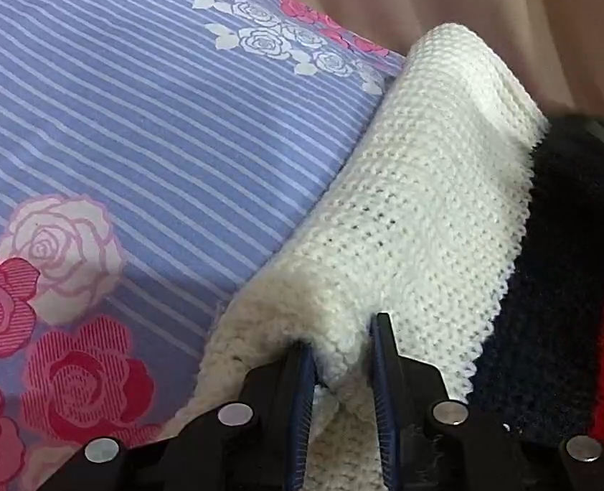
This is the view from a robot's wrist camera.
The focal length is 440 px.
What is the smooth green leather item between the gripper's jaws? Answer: It's white and knitted, not green leather.
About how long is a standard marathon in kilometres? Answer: About 42.2 kilometres
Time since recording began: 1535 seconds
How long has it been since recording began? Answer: 1535 seconds
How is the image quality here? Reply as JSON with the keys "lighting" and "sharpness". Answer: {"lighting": "soft indoor-looking light with some shadows", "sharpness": "fairly clear in the middle, softer in the background"}
What's the length of the vector from the point at 436,209 to pixel 404,292? Answer in a sentence. Answer: The segment joining the point at 436,209 and pixel 404,292 has a length of 3.4 cm.
depth from camera for pixel 426,128
Tell me briefly. Answer: Pixel 426,128 sits 15.6 cm from the camera.
Can you see whether pixel 244,58 or pixel 404,292 is farther from the camera? Answer in a sentence. Answer: Comparing pixel 404,292 and pixel 244,58, the more distant object is pixel 244,58.
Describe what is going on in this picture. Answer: A black two-jawed gripper is closing on or holding a bunched part of a textile that lies on a patterned fabric surface. Dark fabric with a bit of red is at the right, and a plain brownish-pink backdrop is at the top.
Are the camera and the bed sheet at 53,94 less than 8 cm apart? (Y/N) Answer: N
